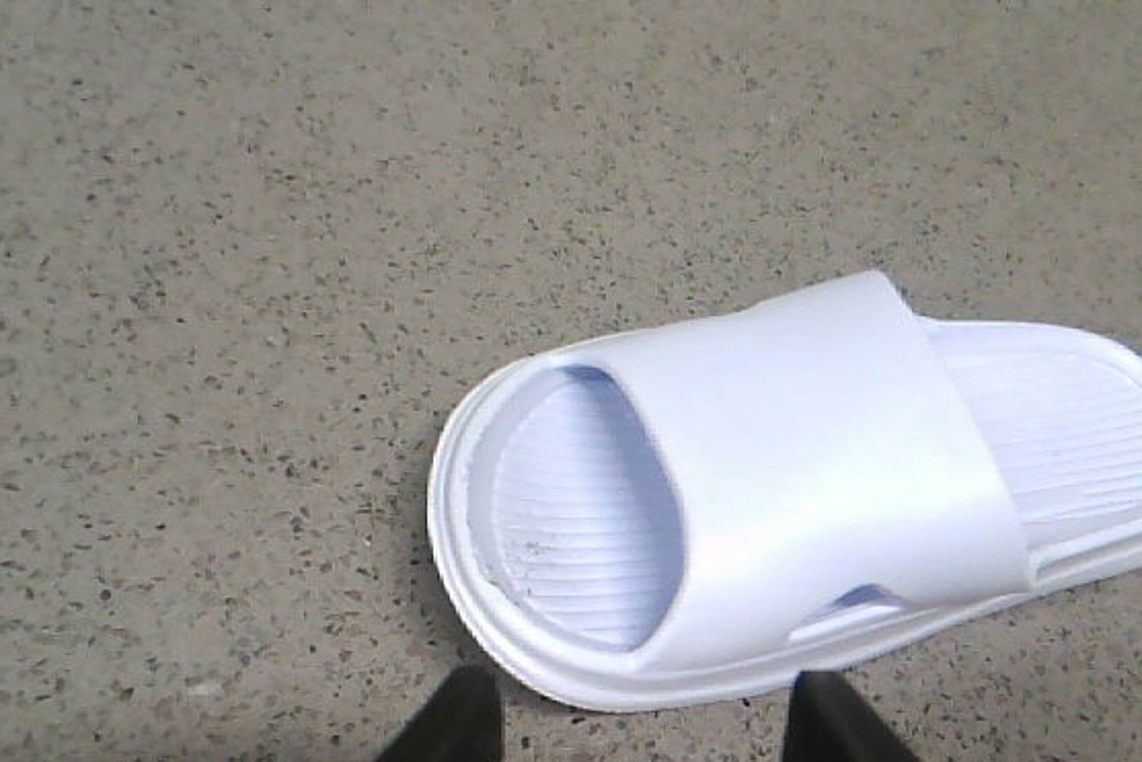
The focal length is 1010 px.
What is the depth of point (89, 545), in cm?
21.3
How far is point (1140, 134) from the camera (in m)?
0.45
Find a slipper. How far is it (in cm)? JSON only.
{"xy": [707, 508], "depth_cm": 21.5}
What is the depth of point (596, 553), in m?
0.23
